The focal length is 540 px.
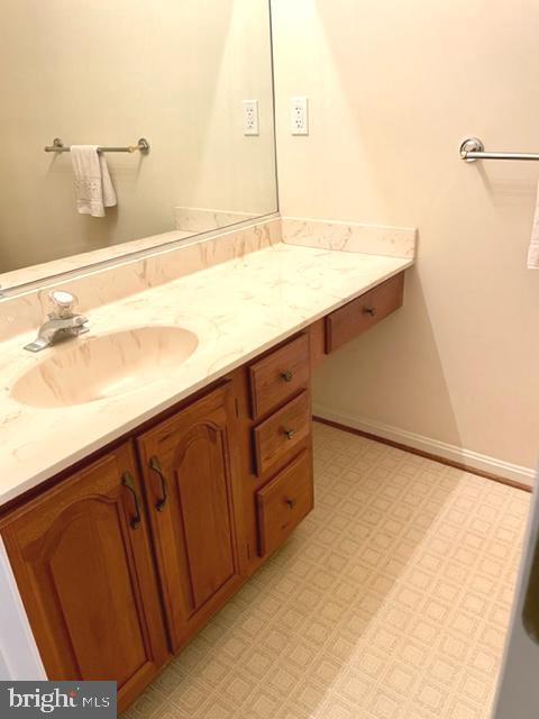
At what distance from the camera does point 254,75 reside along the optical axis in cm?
192

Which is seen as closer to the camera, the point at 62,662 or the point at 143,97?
the point at 62,662

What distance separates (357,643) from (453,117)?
59.4 inches

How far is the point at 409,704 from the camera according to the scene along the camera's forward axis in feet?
4.13

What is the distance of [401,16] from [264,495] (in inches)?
56.8

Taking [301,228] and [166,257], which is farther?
[301,228]

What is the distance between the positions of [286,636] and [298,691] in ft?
0.50

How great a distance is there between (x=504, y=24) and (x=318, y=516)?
156 cm

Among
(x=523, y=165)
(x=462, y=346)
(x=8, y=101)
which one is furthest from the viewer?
(x=462, y=346)

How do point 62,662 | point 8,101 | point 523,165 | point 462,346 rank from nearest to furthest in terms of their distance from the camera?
point 62,662 → point 8,101 → point 523,165 → point 462,346

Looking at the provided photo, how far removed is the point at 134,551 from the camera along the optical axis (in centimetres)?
106

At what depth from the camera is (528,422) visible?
6.03ft

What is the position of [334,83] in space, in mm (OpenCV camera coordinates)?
(213, -911, 1786)

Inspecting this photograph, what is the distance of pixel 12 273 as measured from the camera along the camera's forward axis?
4.49ft

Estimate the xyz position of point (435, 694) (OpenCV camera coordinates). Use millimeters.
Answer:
(391, 791, 1275)

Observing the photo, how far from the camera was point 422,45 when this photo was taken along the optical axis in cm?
160

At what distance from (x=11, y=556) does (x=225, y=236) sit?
130 centimetres

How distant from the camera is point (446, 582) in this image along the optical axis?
1574mm

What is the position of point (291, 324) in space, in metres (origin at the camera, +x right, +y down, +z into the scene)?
(0.05, -0.09, 1.33)

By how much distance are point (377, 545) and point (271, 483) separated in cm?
51

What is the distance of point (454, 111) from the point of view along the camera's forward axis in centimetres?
161

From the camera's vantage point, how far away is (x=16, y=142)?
4.22ft

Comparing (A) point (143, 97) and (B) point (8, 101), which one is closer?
(B) point (8, 101)
